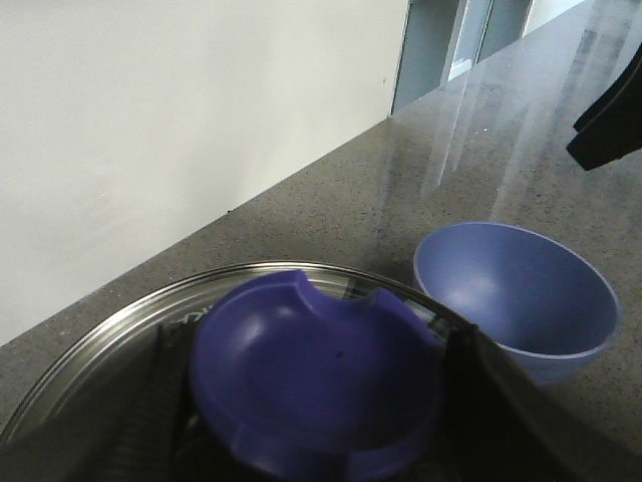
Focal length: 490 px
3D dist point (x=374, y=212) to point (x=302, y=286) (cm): 41
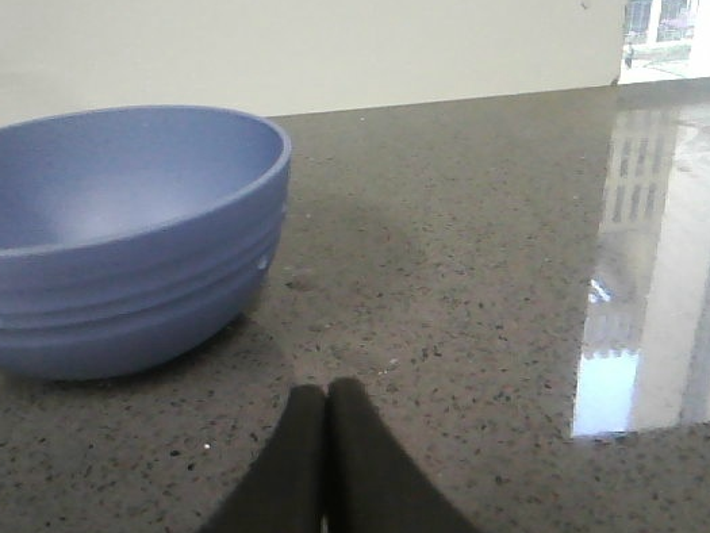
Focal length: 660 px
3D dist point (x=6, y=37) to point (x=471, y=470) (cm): 50
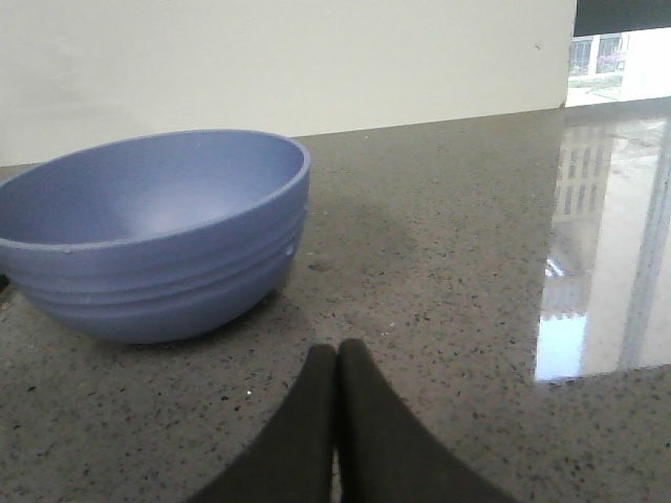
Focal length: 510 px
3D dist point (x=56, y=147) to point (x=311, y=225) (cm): 35
